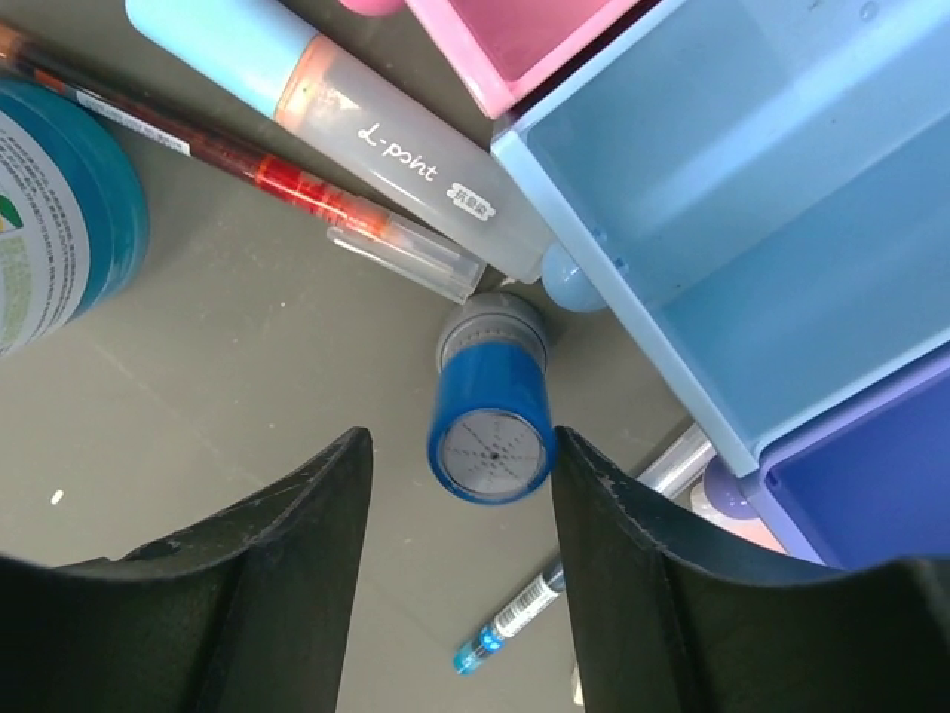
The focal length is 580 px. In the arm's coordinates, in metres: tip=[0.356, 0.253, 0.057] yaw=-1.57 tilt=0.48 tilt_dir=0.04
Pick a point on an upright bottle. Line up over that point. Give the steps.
Upright bottle: pixel (492, 438)
Going straight down, the gripper lands at: (460, 440)
Gap right in the image ~ 0.008 m
Gap up in the image ~ 0.012 m
Image right, in the arm's axes = (cos(yaw), sin(yaw)) = (cos(-1.57), sin(-1.57)) = (0.001, -1.000)
Image up, in the arm's axes = (-sin(yaw), cos(yaw)) = (1.000, 0.001)
Move = gap right * image right + gap up * image up = 0.008 * (0.001, -1.000) + 0.012 * (1.000, 0.001) = (0.012, -0.008) m
Target = tip + move = (0.356, 0.253) + (0.012, -0.008) = (0.368, 0.245) m
Length of the move = sqrt(0.012**2 + (-0.008)**2) = 0.014 m
Lined up before moving (within 0.02 m)? 0.014 < 0.02, so yes
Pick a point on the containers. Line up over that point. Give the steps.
Containers: pixel (615, 291)
Going straight down, the gripper lands at: (460, 440)
Gap right in the image ~ 0.026 m
Gap up in the image ~ 0.050 m
Image right, in the arm's axes = (cos(yaw), sin(yaw)) = (cos(-1.57), sin(-1.57)) = (0.001, -1.000)
Image up, in the arm's axes = (-sin(yaw), cos(yaw)) = (1.000, 0.001)
Move = gap right * image right + gap up * image up = 0.026 * (0.001, -1.000) + 0.050 * (1.000, 0.001) = (0.050, -0.026) m
Target = tip + move = (0.356, 0.253) + (0.050, -0.026) = (0.406, 0.227) m
Length of the move = sqrt(0.050**2 + (-0.026)**2) = 0.056 m
Lined up before moving (within 0.02 m)? 0.056 >= 0.02, so no
